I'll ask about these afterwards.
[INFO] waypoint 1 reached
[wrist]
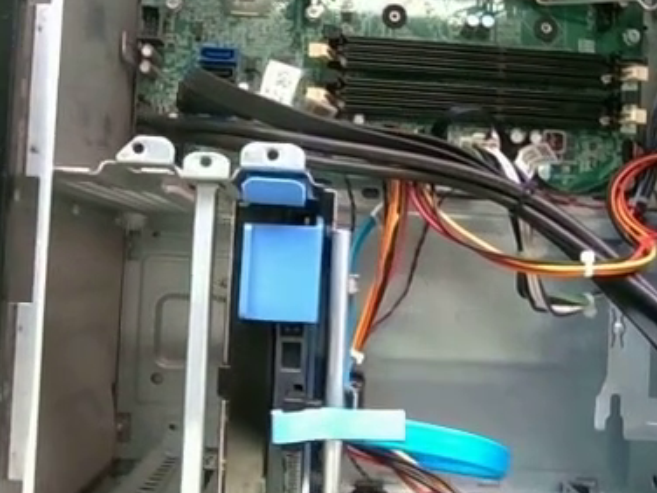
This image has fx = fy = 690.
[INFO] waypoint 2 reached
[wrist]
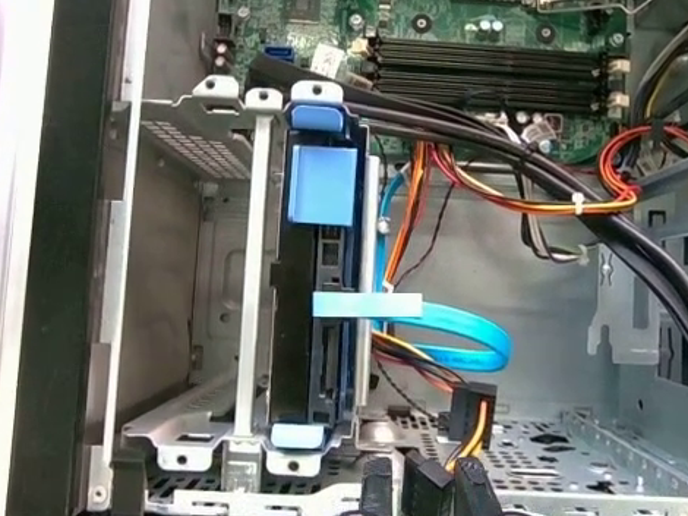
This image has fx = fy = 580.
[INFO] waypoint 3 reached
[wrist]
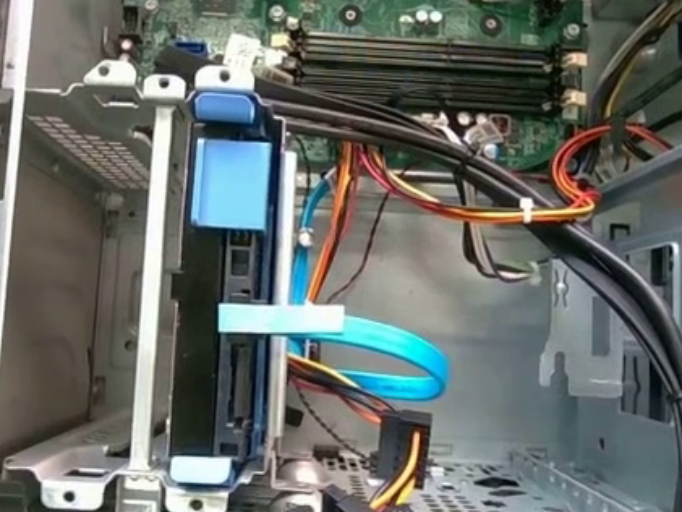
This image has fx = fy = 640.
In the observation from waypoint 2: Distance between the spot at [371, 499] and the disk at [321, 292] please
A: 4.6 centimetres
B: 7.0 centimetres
B
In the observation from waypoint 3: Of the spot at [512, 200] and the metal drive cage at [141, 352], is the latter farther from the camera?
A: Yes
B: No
B
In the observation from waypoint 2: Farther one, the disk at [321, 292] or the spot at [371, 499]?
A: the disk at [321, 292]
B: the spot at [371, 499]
A
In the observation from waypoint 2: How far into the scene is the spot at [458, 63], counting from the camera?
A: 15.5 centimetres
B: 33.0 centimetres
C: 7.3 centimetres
B
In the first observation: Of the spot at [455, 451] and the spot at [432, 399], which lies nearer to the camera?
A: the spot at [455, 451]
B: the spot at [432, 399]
A
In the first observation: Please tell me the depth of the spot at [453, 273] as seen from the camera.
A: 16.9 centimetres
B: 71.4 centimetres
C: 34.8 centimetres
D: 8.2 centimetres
C
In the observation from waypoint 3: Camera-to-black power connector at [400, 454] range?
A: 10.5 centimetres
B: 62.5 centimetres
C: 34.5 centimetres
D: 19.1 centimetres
D
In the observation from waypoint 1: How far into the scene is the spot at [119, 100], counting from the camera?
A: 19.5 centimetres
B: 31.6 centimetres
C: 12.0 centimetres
B
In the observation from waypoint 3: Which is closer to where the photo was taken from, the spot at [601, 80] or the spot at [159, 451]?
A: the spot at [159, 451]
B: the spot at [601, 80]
A
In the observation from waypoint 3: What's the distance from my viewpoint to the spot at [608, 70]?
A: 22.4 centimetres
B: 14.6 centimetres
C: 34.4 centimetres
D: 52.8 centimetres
C
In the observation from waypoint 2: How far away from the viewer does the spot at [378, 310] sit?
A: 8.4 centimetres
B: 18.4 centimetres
B
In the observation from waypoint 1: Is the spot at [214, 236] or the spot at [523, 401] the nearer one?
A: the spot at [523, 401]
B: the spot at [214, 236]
B
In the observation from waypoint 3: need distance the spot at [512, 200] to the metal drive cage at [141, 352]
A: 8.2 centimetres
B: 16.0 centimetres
B
